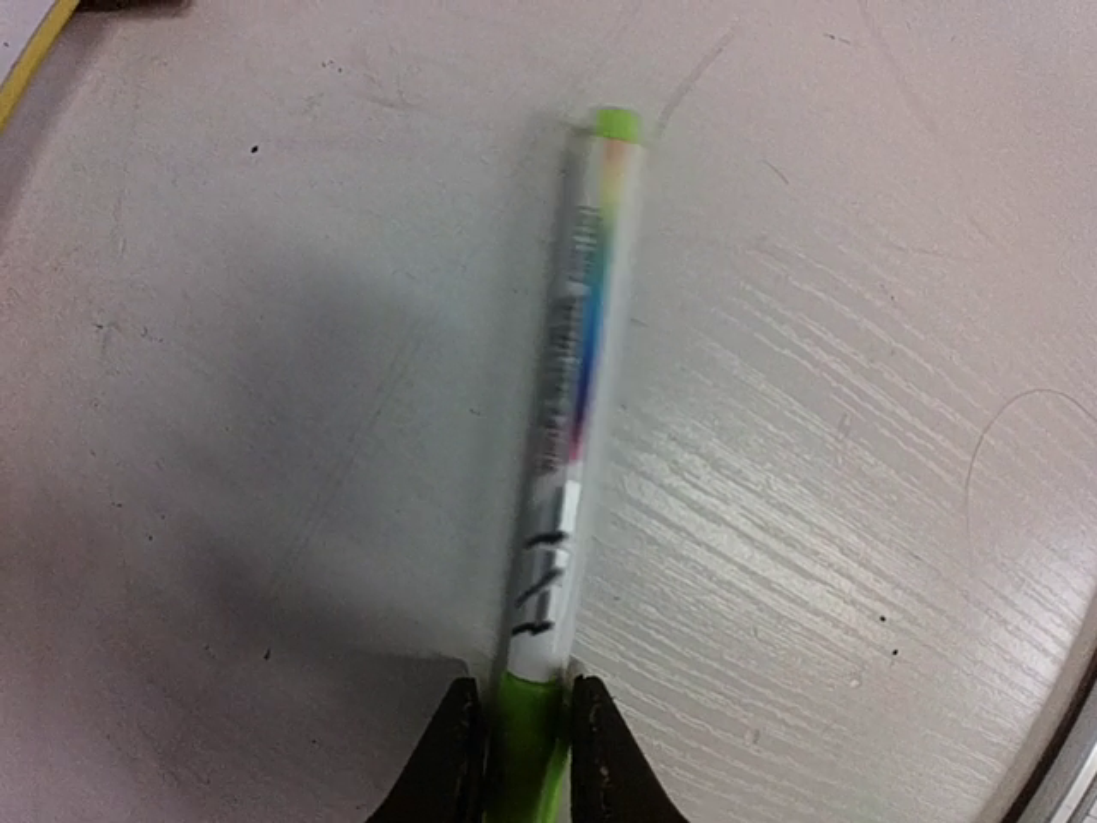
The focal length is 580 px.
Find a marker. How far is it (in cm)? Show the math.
Location: (588, 309)
Edge pixels: (533, 462), (597, 471)
Size in pixels = √((597 - 533)² + (471 - 462)²) = 65 px
Physical size ≈ 1.1 cm
Depth = focal length × physical size / size in pixels = 580 × 1.1 / 65 = 9.8 cm
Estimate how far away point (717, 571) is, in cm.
9.8
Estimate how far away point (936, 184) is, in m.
0.11
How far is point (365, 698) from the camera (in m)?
0.10
